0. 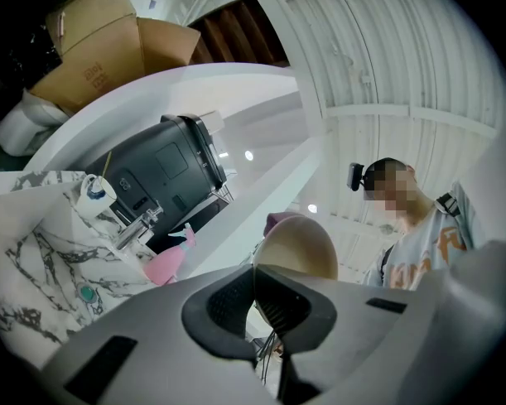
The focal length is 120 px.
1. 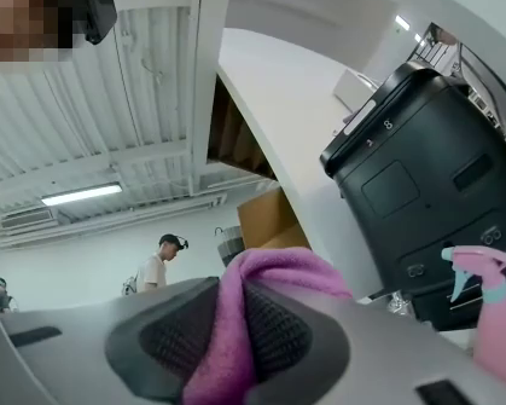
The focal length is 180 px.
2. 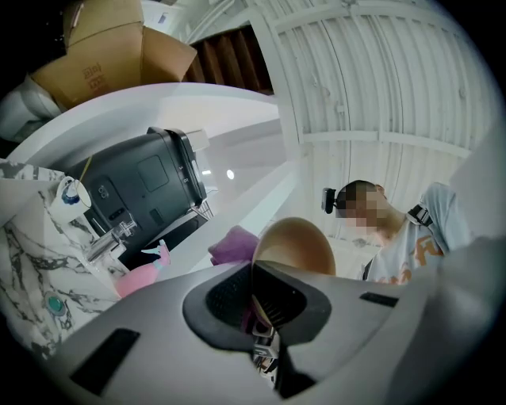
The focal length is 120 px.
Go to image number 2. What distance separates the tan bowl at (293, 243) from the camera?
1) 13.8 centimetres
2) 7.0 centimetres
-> 1
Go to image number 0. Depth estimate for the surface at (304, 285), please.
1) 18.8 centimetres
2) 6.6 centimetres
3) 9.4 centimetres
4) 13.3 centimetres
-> 2
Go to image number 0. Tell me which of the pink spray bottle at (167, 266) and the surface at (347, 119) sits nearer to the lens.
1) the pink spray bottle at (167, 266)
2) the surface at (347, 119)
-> 1
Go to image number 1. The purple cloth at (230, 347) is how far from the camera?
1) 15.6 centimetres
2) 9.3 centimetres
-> 2
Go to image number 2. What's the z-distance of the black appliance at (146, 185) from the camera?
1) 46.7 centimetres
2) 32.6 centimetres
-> 1
